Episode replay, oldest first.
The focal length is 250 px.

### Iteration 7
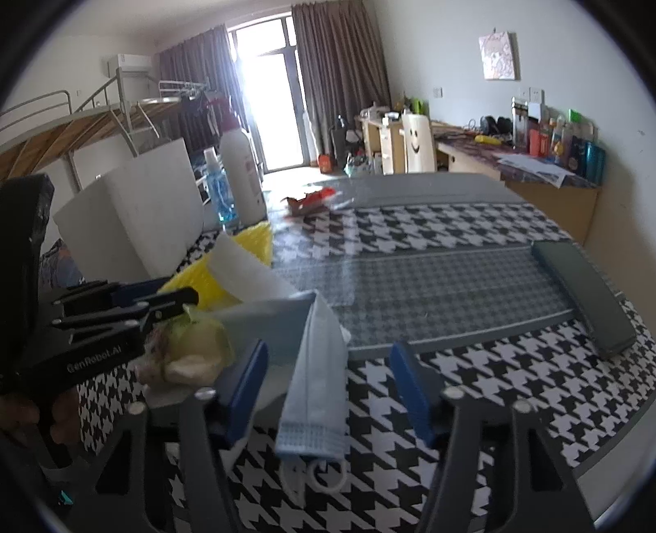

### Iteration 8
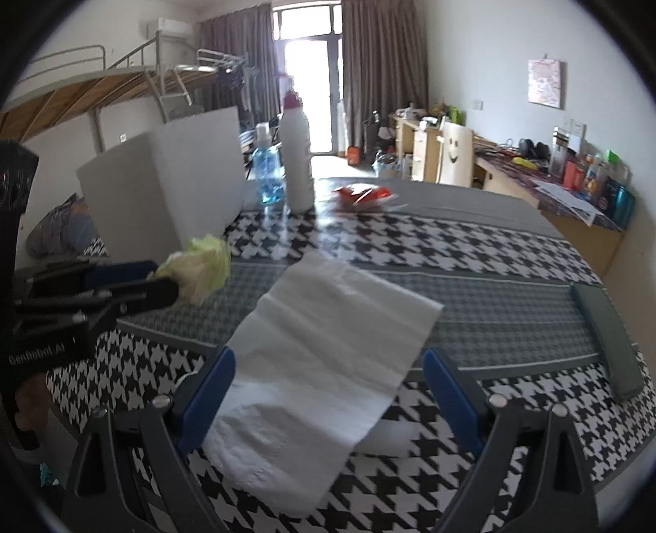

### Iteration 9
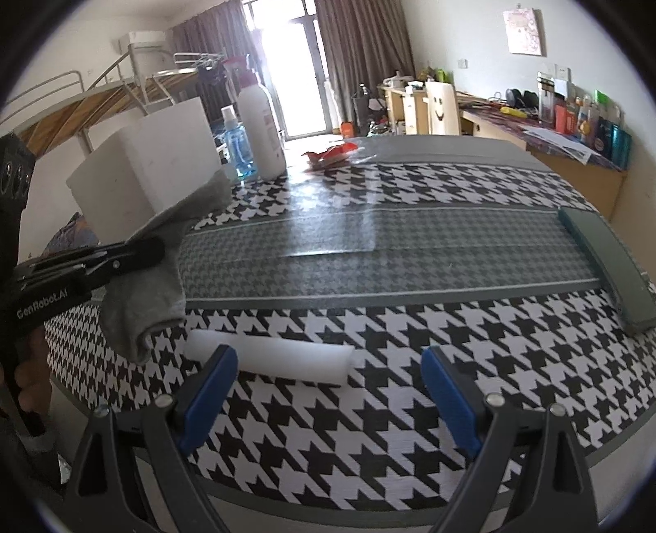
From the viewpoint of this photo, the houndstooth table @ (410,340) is 13.0 centimeters away.
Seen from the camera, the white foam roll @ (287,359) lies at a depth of 12.6 centimeters.
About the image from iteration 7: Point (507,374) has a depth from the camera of 12.7 centimeters.
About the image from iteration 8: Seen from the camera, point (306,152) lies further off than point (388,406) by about 15.4 centimeters.
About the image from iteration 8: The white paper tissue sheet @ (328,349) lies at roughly 15.8 centimeters from the camera.
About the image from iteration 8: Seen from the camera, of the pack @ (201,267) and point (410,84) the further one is point (410,84).
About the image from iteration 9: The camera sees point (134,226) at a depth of 23.6 centimeters.
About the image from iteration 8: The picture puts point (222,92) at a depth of 276.3 centimeters.
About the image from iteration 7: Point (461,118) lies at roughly 133.5 centimeters from the camera.
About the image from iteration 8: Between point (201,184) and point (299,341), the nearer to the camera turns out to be point (299,341).
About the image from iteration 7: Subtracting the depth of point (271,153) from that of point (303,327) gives -332.3 centimeters.
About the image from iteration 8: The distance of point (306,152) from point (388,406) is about 29.0 centimeters.
